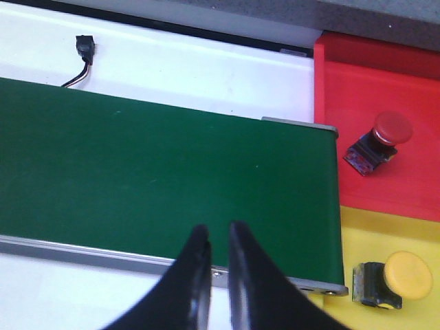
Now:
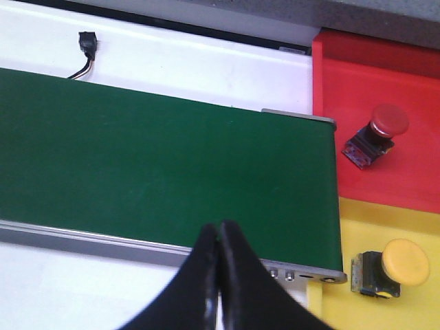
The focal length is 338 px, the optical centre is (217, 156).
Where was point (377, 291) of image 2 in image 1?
[378, 303]
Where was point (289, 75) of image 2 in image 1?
[290, 79]
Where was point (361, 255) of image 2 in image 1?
[362, 265]
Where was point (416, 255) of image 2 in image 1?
[419, 268]
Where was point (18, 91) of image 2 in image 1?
[15, 100]
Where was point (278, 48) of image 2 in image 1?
[279, 50]
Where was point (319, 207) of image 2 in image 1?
[320, 219]
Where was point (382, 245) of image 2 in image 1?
[384, 256]
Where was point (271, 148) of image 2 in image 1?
[272, 158]
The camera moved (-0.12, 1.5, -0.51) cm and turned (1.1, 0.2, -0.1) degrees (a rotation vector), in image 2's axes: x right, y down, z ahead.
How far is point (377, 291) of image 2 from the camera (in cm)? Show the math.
Same point in image 1: (378, 303)
Lens distortion: small
With the camera's turn undone = (378, 303) rotated by (-1.1, -0.2, 0.1) degrees = (378, 311)
Disparity in y = 311 - 291 = 20 px
Pixels from centre = 311 - 156 = 155 px
Depth = (focal length * move down - pixels from centre * move ahead) / disparity = (338 * 1.5 - 155 * (-0.51)) / 20 = (507 - (-79.05)) / 20 = 586.05 / 20 = 29.3 cm
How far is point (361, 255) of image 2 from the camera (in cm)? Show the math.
Same point in image 1: (362, 265)
Lens distortion: small
With the camera's turn undone = (362, 265) rotated by (-1.1, -0.2, 0.1) degrees = (361, 272)
Disparity in y = 272 - 255 = 17 px
Pixels from centre = 272 - 156 = 116 px
Depth = (focal length * move down - pixels from centre * move ahead) / disparity = (338 * 1.5 - 116 * (-0.51)) / 17 = (507 - (-59.16)) / 17 = 566.16 / 17 = 33.3 cm
